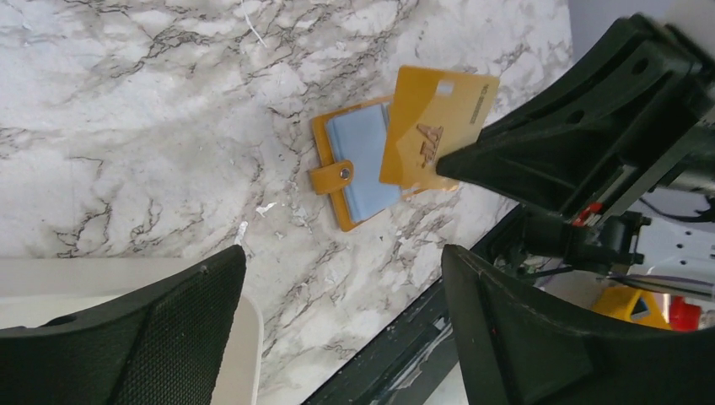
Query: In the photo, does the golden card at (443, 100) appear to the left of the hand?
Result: No.
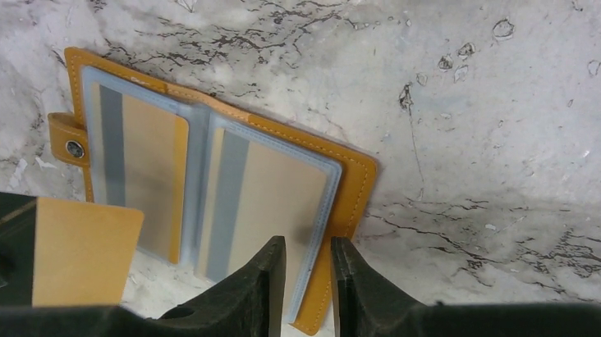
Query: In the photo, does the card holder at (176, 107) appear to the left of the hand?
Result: Yes.
